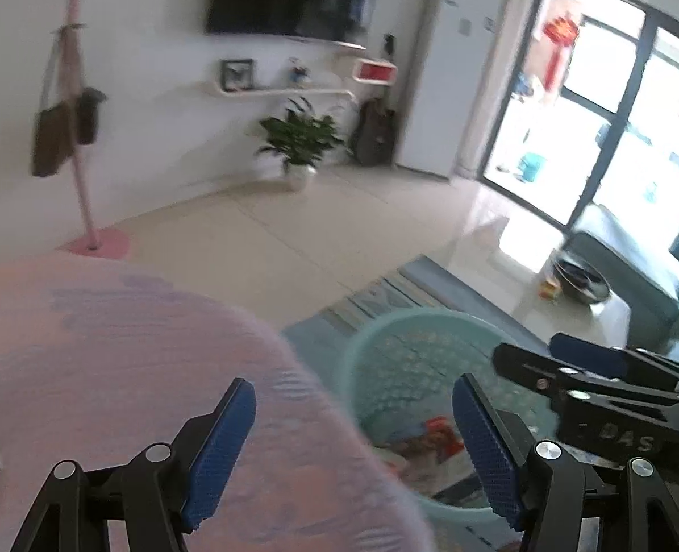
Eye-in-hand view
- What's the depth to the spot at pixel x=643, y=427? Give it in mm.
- About 89 millimeters from the camera.
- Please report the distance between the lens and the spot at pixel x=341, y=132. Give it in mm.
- The spot at pixel x=341, y=132 sits about 2253 millimeters away.
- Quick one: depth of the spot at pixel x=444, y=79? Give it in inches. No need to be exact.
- Depth: 83 inches.
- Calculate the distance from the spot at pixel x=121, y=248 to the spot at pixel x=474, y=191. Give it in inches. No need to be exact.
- Just about 98 inches.
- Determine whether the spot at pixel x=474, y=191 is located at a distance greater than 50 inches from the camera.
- yes
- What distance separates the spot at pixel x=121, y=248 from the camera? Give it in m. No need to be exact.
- The depth is 1.33 meters.
